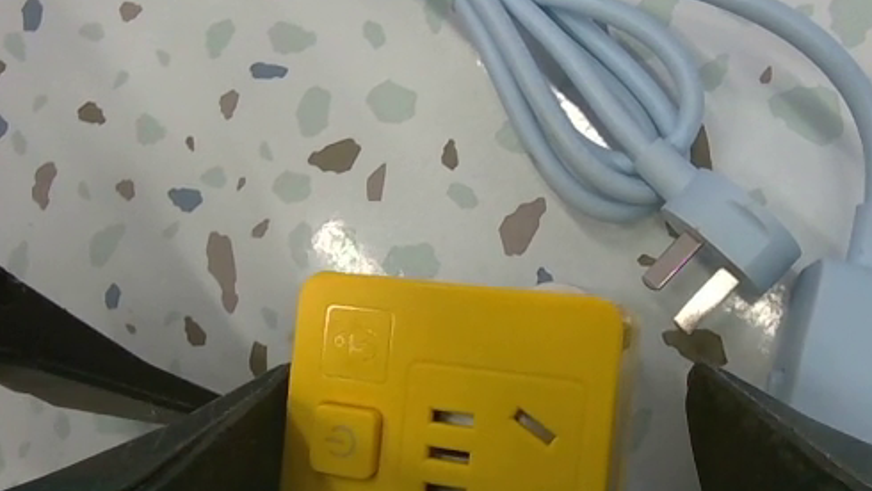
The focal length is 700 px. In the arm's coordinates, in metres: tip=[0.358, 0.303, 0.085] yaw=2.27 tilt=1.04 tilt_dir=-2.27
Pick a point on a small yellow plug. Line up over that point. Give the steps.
Small yellow plug: at (449, 465)
Spot straight below the gripper: (495, 381)
Error right in the image ≈ 0.003 m
Error up in the image ≈ -0.014 m
Image right, in the arm's axes = (cos(yaw), sin(yaw)) = (cos(2.27), sin(2.27)) = (-0.644, 0.765)
Image up, in the arm's axes = (-sin(yaw), cos(yaw)) = (-0.765, -0.644)
Move = error right · image right + error up · image up = 0.003 · (-0.644, 0.765) + (-0.014) · (-0.765, -0.644) = (0.009, 0.011) m
Goal = tip + move = (0.358, 0.303) + (0.009, 0.011) = (0.367, 0.314) m
Length of the move = √(0.009² + 0.011²) = 0.014 m
Lined up before moving (within 0.02 m)? 0.014 < 0.02, so yes
